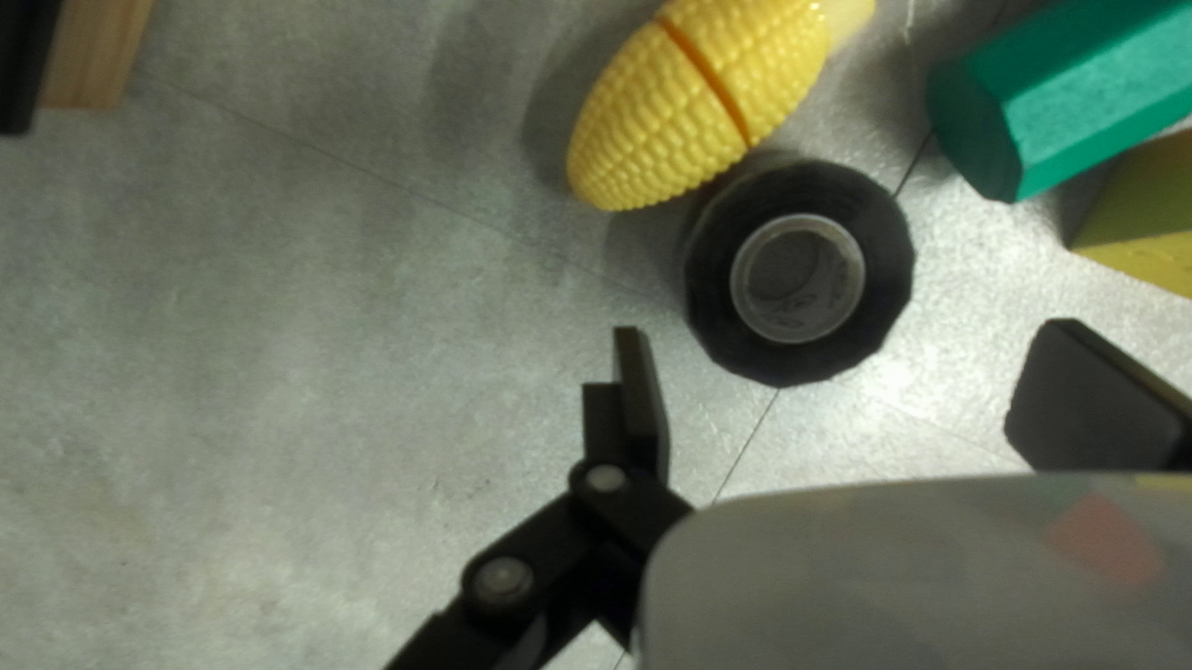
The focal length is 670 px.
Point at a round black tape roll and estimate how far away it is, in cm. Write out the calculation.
Location: (732, 311)
Edge pixels: (685, 291), (912, 249)
Size in pixels = √((912 − 685)² + (291 − 249)²) = 231 px
Actual size ≈ 5.3 cm
Depth = focal length × actual size / size in pixels = 670 × 5.3 / 231 = 15.4 cm
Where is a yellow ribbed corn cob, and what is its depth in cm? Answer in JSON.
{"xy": [714, 98], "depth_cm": 14.2}
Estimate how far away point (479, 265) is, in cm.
19.3
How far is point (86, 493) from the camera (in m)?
0.224
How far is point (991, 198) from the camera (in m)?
0.163
